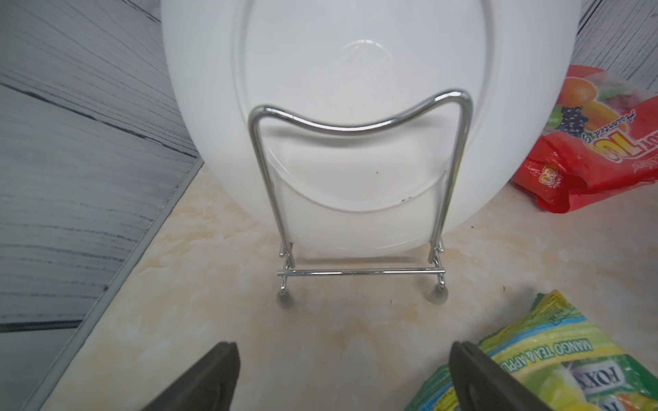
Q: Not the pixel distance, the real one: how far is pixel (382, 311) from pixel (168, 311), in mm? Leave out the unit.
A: 163
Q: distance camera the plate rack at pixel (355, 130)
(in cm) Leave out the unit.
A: 9.0
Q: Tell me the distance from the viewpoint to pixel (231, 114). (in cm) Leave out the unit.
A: 10.8
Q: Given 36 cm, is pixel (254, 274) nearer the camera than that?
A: yes
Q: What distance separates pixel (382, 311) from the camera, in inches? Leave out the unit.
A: 6.5
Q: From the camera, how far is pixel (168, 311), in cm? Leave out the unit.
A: 17.6
